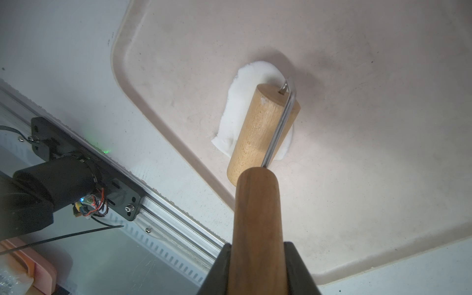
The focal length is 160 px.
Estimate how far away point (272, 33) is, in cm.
15.6
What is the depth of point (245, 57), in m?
0.17
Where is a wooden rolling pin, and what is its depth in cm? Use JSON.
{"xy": [268, 102], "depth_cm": 13.0}
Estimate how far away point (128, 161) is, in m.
0.26
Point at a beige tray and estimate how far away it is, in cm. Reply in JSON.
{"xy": [374, 170], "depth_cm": 17.7}
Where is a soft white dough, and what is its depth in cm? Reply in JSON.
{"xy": [256, 73], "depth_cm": 16.9}
